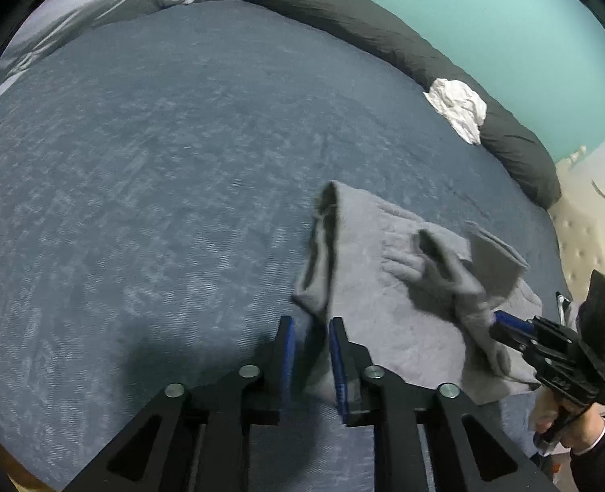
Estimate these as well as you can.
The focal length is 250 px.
- Let me know the depth of point 515,321.
[A] 8.1 cm
[B] 15.9 cm
- B
- depth from camera for point 170,112
[A] 20.0 cm
[B] 11.3 cm
[C] 35.2 cm
[D] 6.4 cm
- A
- Is the blue bed @ 149,184 in excess of 38 cm from the lens?
[A] No
[B] Yes
- A
- Tell me how far into the scene point 299,137 sits, measured from the camera.
[A] 54.9 cm
[B] 26.2 cm
- B
- Distance, the blue bed @ 149,184 to point 414,257?
[A] 7.6 cm
[B] 4.4 cm
[C] 22.1 cm
[D] 13.0 cm
- C
- how far point 288,219 from point 515,321
[A] 16.2 cm
[B] 23.3 cm
[C] 33.7 cm
- B
